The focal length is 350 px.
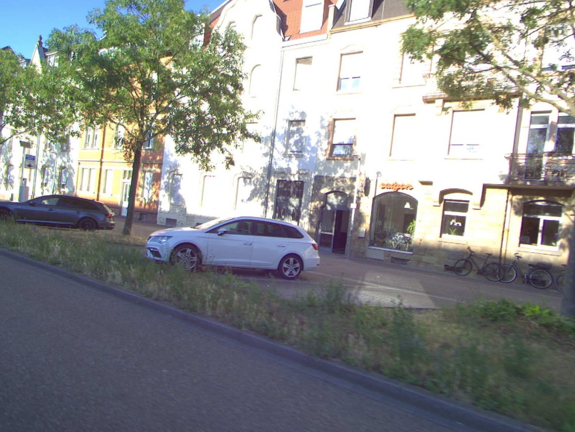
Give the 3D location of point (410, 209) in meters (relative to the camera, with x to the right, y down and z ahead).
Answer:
(6.29, -0.32, 18.13)

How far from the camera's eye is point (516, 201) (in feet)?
46.6

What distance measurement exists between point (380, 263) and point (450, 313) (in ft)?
30.7

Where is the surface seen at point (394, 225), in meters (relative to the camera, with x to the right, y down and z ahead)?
(6.64, 0.54, 22.05)

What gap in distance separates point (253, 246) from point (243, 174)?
516 inches

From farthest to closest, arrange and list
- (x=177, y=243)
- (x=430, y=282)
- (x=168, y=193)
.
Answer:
(x=168, y=193) > (x=430, y=282) > (x=177, y=243)

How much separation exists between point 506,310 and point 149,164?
24.6 m

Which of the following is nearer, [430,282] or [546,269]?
[430,282]

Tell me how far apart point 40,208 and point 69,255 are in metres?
7.32

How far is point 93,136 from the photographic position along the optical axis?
98.1 ft

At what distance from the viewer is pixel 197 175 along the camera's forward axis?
23118 mm

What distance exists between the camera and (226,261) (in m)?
8.34

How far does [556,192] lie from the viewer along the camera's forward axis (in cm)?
1359

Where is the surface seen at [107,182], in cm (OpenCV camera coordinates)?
(-1463, -263, 2884)

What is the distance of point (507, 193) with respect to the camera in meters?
14.2

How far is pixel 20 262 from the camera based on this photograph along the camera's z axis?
24.6 ft

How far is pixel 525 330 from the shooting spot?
19.2 ft

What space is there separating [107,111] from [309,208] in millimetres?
10263

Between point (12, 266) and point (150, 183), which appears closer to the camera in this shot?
point (12, 266)

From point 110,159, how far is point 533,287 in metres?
28.8

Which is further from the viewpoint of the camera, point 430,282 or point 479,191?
point 479,191

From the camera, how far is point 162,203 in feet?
81.7

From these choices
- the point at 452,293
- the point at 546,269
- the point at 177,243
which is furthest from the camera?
the point at 546,269
